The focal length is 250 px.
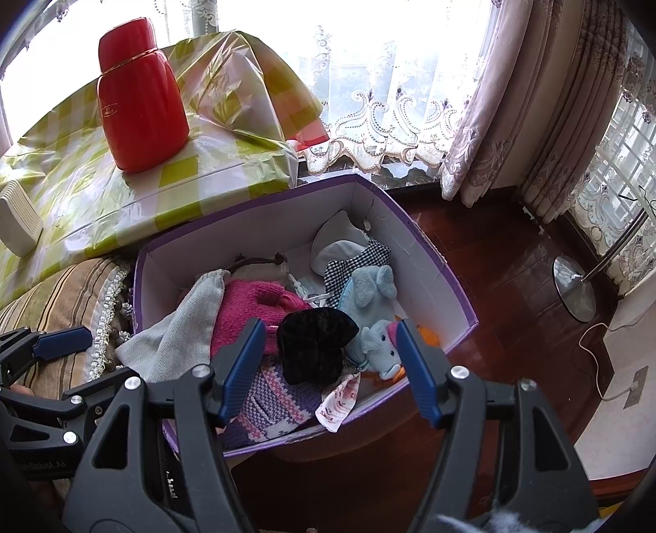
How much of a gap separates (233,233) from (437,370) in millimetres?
297

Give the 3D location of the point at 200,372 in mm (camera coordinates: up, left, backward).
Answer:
(-39, 45, -72)

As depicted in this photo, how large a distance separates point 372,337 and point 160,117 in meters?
0.40

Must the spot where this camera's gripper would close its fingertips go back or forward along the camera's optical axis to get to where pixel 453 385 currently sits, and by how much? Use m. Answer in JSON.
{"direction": "back", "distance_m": 0.061}

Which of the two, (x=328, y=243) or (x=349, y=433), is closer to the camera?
(x=349, y=433)

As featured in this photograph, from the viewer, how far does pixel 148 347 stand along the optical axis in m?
0.18

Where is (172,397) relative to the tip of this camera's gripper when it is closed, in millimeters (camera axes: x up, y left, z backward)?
(-10, 54, 67)

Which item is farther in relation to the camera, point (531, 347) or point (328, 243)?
point (531, 347)

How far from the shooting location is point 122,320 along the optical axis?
0.630 ft

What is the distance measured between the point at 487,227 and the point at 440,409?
148.6 centimetres

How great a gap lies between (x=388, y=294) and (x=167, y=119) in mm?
385

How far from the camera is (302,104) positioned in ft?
1.50

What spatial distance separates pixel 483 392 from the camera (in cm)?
6.1

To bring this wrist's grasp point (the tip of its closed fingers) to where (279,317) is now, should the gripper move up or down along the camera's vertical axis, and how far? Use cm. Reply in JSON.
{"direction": "down", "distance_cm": 2.4}

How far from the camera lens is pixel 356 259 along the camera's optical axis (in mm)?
313

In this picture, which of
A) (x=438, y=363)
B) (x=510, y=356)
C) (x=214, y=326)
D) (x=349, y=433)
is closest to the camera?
(x=438, y=363)

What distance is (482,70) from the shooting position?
658 mm

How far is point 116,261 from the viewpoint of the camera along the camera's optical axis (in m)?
0.22

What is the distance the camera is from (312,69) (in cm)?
64.6

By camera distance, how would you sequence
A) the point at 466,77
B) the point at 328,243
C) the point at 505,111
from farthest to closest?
the point at 466,77 > the point at 505,111 > the point at 328,243

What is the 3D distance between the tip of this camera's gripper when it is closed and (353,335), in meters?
0.12

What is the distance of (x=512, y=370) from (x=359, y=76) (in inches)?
52.30

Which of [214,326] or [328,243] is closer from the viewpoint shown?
[214,326]

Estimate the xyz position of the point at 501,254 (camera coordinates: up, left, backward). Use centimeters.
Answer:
(1.1, -93.5, -116.3)

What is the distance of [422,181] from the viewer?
117.5 cm

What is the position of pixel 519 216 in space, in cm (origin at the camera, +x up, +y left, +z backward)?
(28.1, -130.6, -138.3)

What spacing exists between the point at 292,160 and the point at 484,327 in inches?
40.62
